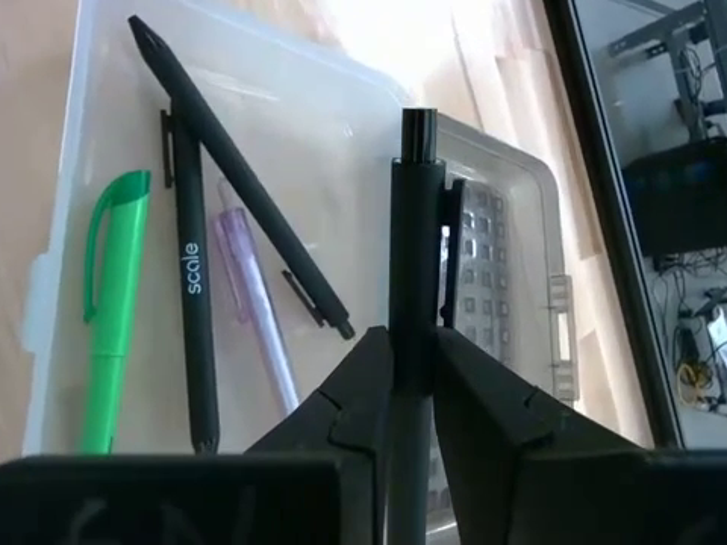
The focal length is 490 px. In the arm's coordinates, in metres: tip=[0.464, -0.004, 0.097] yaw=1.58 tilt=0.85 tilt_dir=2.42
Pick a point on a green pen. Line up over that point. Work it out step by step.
Green pen: at (109, 303)
Spot straight below the gripper: (234, 367)
Gap right in the picture ~ -0.050 m
Gap up in the picture ~ 0.018 m
Picture right, in the arm's axes = (cos(yaw), sin(yaw)) = (cos(1.58), sin(1.58)) = (-0.009, 1.000)
Picture up, in the arm's axes = (-sin(yaw), cos(yaw)) = (-1.000, -0.009)
Move = gap right * picture right + gap up * picture up = -0.050 * (-0.009, 1.000) + 0.018 * (-1.000, -0.009) = (-0.018, -0.050) m
Target = tip + move = (0.464, -0.004) + (-0.018, -0.050) = (0.446, -0.054) m
Length of the move = sqrt((-0.018)**2 + (-0.050)**2) = 0.053 m
Lined up already (within 0.02 m)? 0.053 >= 0.02, so no
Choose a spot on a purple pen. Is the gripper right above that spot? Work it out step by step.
Purple pen: at (256, 295)
Spot straight below the gripper: (234, 367)
Gap right in the picture ~ 0.004 m
Gap up in the picture ~ 0.029 m
Picture right, in the arm's axes = (cos(yaw), sin(yaw)) = (cos(1.58), sin(1.58)) = (-0.009, 1.000)
Picture up, in the arm's axes = (-sin(yaw), cos(yaw)) = (-1.000, -0.009)
Move = gap right * picture right + gap up * picture up = 0.004 * (-0.009, 1.000) + 0.029 * (-1.000, -0.009) = (-0.029, 0.004) m
Target = tip + move = (0.464, -0.004) + (-0.029, 0.004) = (0.435, 0.000) m
Length of the move = sqrt((-0.029)**2 + 0.004**2) = 0.029 m
Lined up (within 0.02 m)? 0.029 >= 0.02, so no
